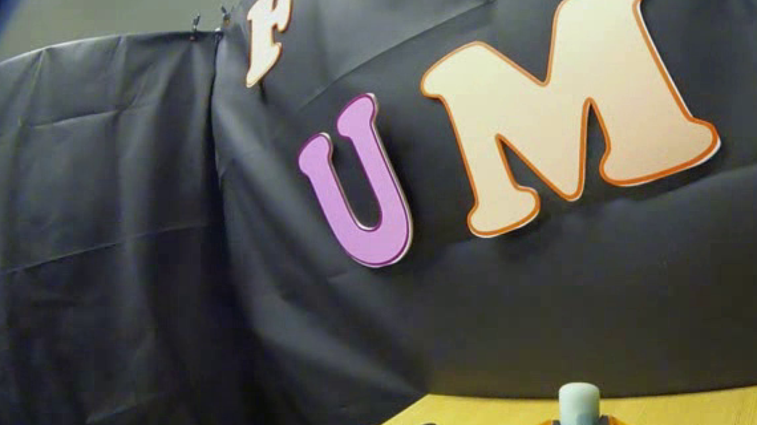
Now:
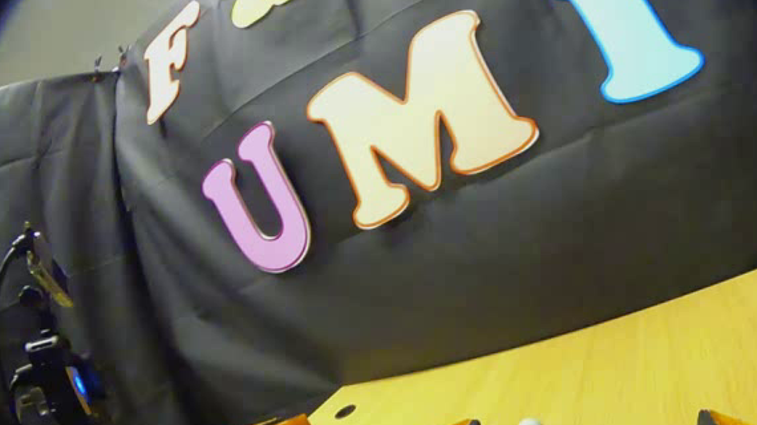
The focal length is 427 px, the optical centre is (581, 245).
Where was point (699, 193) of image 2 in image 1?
out of view
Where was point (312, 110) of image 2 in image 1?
[428, 84]
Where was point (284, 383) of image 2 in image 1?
[364, 380]
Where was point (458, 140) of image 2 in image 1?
[613, 139]
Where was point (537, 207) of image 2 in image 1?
[706, 239]
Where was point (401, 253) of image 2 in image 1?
[522, 268]
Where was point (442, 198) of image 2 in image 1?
[583, 212]
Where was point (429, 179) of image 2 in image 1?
[569, 186]
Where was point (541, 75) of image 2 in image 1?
[727, 67]
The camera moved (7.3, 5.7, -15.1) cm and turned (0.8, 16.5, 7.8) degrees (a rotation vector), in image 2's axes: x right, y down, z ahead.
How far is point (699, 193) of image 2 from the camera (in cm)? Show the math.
Match in image 1: out of view, so can't triangulate
Depth by eye ~ 65.6 cm
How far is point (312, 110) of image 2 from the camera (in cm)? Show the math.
Match in image 1: (428, 84)
Lens distortion: too large to triangulate
Depth by eye ~ 66.3 cm
